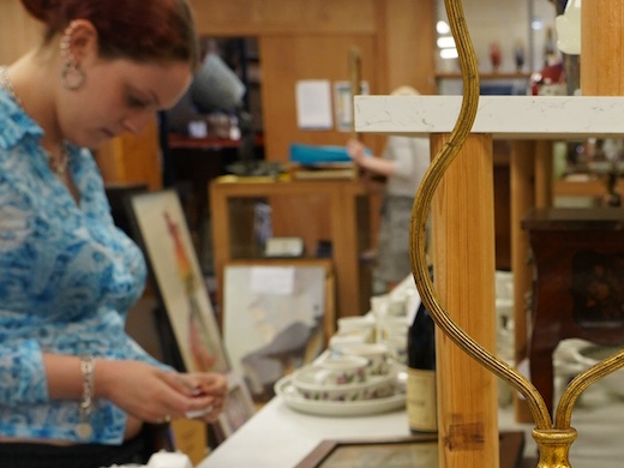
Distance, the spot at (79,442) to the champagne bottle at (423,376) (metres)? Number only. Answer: 0.64
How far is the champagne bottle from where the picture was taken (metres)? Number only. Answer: 2.29
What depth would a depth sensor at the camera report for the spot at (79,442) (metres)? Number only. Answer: 2.65
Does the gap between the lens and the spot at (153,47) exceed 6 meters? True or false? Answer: False.
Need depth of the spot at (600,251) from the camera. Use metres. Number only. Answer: 2.02
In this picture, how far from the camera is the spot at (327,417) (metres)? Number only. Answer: 2.56
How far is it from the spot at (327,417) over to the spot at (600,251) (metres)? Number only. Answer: 0.67
